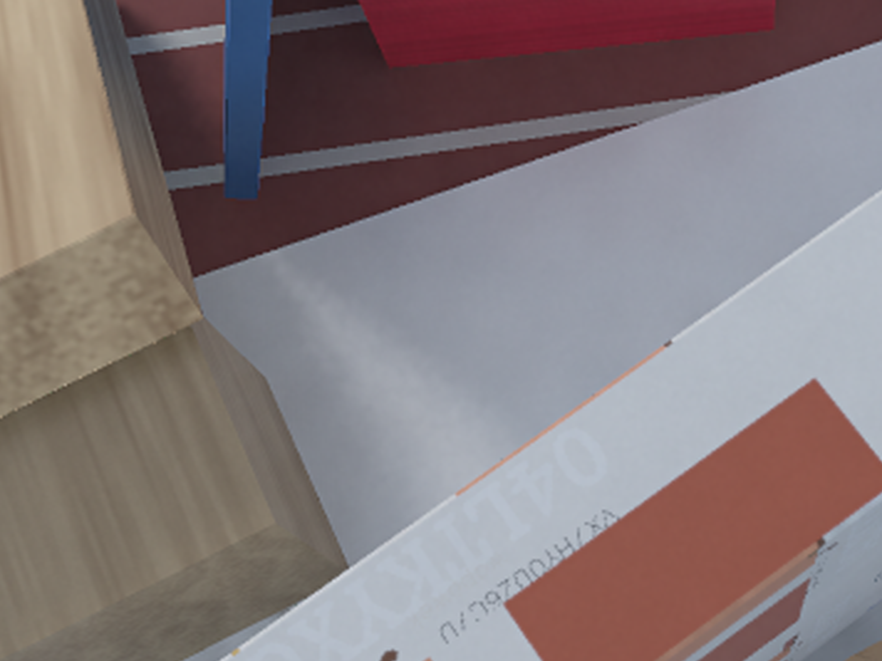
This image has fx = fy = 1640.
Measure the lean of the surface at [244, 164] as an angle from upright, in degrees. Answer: 0
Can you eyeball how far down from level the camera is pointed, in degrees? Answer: 70
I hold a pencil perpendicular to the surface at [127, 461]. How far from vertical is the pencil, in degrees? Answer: 0
